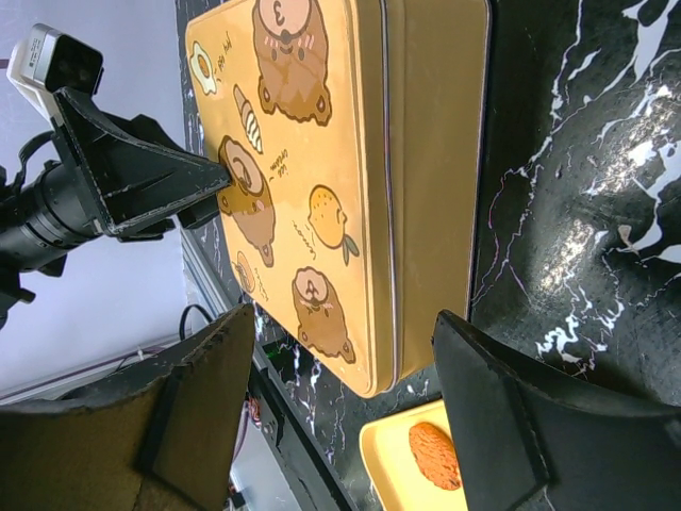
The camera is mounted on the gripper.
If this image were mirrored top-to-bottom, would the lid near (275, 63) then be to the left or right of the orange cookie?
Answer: Left.
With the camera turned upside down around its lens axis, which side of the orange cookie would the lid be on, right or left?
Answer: Right.
